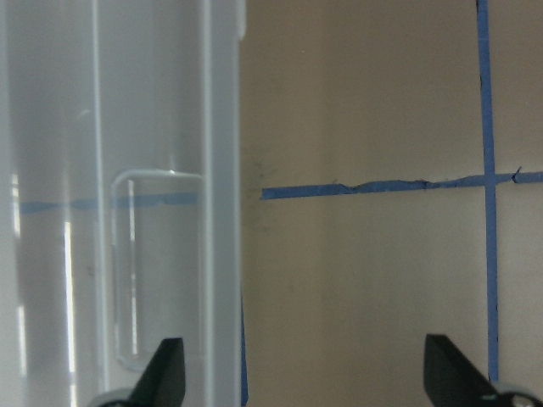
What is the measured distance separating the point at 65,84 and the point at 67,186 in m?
0.089

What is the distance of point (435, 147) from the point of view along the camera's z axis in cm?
35.9

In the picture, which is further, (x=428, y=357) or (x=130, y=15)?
(x=130, y=15)

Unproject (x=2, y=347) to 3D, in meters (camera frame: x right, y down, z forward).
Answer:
(-0.248, 0.133, 0.353)

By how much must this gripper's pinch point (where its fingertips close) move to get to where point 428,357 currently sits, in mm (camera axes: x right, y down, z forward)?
(44, -3, -18)

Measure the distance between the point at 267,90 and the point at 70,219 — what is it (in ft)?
0.688

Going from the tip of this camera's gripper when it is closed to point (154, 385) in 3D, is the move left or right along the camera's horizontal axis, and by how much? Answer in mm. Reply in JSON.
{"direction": "left", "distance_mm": 46}

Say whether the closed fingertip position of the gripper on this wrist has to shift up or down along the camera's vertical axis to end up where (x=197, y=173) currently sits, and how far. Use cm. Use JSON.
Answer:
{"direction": "up", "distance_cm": 8.5}

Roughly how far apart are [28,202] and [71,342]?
0.132m

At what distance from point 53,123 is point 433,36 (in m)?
0.347

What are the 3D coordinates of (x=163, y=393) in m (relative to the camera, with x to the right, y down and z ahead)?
(-0.034, 0.058, 0.118)

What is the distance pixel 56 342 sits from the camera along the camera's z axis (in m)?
0.356

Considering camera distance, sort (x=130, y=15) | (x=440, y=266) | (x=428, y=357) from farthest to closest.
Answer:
(x=440, y=266), (x=130, y=15), (x=428, y=357)

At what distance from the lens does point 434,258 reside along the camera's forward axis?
0.366 m

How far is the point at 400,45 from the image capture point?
35.1 cm

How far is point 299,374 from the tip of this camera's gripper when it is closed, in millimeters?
232

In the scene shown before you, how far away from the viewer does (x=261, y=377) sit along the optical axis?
0.366 metres

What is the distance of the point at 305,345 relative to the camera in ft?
1.199

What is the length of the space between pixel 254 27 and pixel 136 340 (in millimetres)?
301

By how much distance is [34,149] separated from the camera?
344mm

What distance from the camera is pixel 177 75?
1.131 feet

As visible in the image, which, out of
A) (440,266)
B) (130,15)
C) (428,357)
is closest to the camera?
(428,357)

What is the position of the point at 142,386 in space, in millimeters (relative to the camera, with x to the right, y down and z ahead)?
(-38, 53, 112)

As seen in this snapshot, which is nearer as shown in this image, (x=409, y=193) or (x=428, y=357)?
(x=428, y=357)

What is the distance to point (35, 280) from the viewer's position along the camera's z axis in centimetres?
35.1

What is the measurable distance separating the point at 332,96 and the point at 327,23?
0.209ft
